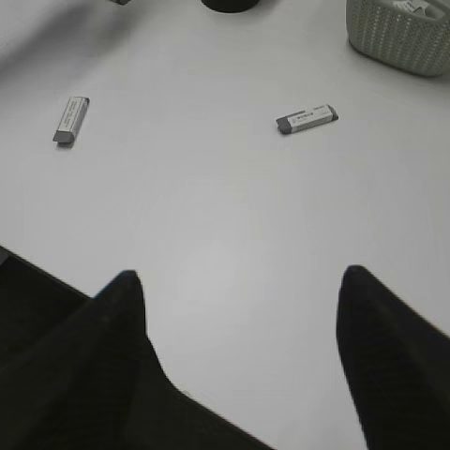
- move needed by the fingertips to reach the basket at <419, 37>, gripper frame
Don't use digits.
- right eighteen centimetres; up four centimetres; forward thirty-seven centimetres
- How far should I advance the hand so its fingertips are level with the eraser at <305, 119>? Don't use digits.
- thirty-four centimetres
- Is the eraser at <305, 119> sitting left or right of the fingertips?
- right
